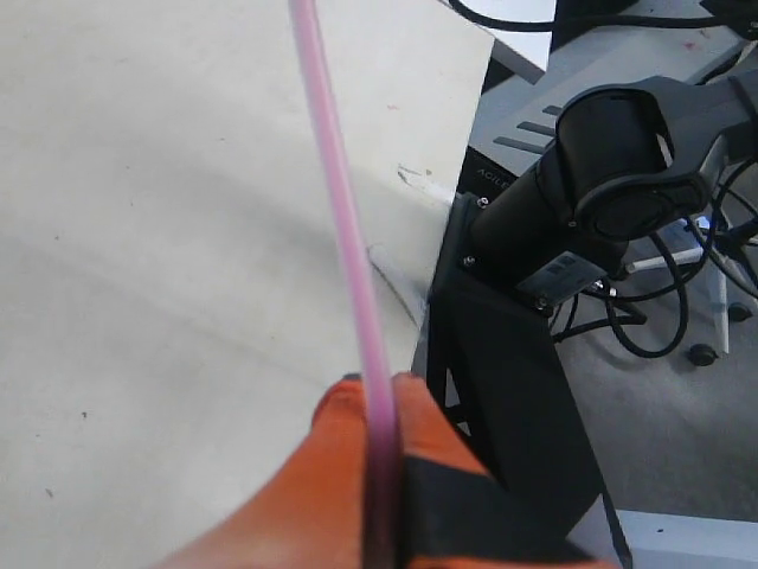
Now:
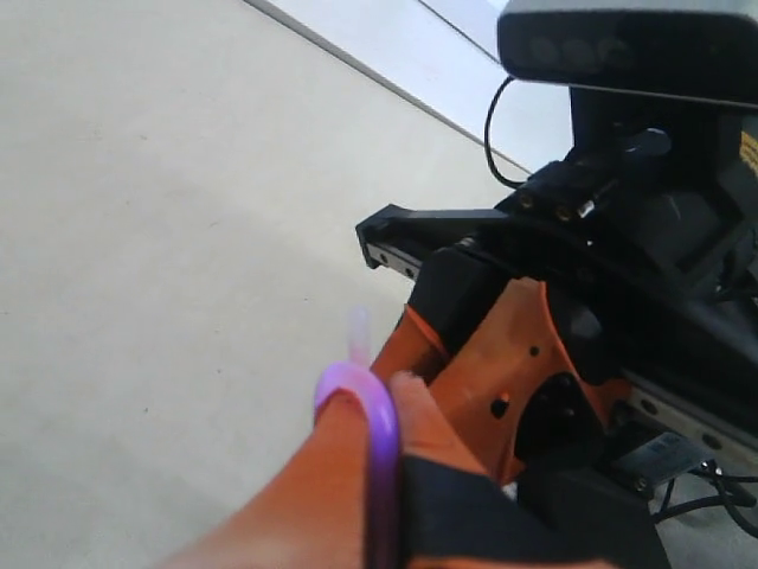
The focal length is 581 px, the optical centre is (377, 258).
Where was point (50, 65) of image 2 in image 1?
out of view
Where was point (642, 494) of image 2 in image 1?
[542, 313]
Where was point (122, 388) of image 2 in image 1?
[20, 223]
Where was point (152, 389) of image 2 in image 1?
[52, 224]
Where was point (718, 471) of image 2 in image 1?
[612, 291]
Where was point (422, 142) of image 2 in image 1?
out of view
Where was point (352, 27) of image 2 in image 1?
out of view
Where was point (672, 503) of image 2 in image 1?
[575, 323]
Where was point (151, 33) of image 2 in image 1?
out of view
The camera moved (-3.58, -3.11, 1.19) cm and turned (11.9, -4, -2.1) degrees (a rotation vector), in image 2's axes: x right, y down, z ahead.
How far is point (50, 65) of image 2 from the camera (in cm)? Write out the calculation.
In image 1: out of view, so can't triangulate
Depth by eye ≈ 49.9 cm
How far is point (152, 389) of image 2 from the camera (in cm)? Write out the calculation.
In image 1: (52, 224)
Lens distortion: small
Without the rotation = (52, 224) rotated by (-11.9, 4, 2.1) degrees = (101, 334)
Shift in y = 334 - 389 = -55 px
Pixels from centre = 334 - 258 = 76 px
Depth = (focal length * move down - pixels from centre * move ahead) / shift = (581 * (-3.11) - 76 * 1.19) / (-55) = (-1806.91 - 90.44) / (-55) = -1897.35 / (-55) = 34.5 cm
